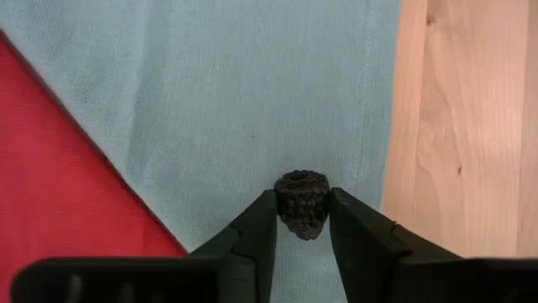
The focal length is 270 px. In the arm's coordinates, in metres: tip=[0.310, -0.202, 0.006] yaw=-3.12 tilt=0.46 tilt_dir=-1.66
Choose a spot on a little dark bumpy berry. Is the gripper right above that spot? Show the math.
Little dark bumpy berry: at (302, 203)
Going straight down, the gripper lands at: (296, 202)
Error right in the picture ≈ 0.000 m
Error up in the picture ≈ 0.001 m
Picture right, in the arm's axes = (cos(yaw), sin(yaw)) = (cos(-3.12), sin(-3.12)) = (-1.000, -0.022)
Picture up, in the arm's axes = (-sin(yaw), cos(yaw)) = (0.022, -1.000)
Move = error right × picture right + error up × picture up = 0.000 × (-1.000, -0.022) + 0.001 × (0.022, -1.000) = (0.000, -0.001) m
Target = tip + move = (0.310, -0.202) + (0.000, -0.001) = (0.310, -0.203) m
Distance to move = √(0.000² + (-0.001)²) = 0.001 m
Lined up (within 0.02 m)? 0.001 < 0.02, so yes
